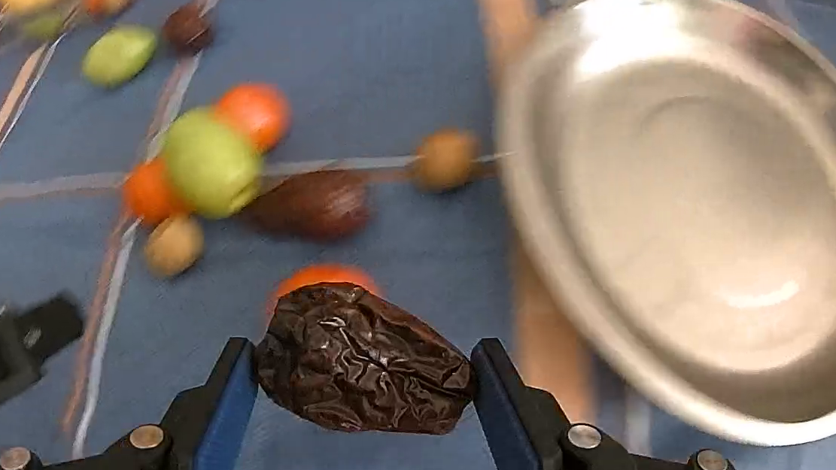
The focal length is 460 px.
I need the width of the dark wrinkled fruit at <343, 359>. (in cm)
3 centimeters
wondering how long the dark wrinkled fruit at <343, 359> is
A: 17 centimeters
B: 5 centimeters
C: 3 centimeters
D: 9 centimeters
B: 5 centimeters
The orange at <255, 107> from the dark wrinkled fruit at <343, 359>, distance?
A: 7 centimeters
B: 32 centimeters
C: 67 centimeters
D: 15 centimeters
D: 15 centimeters
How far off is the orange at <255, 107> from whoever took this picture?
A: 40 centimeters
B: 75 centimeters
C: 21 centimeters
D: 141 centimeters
C: 21 centimeters
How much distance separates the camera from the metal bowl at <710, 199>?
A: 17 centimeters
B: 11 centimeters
A: 17 centimeters
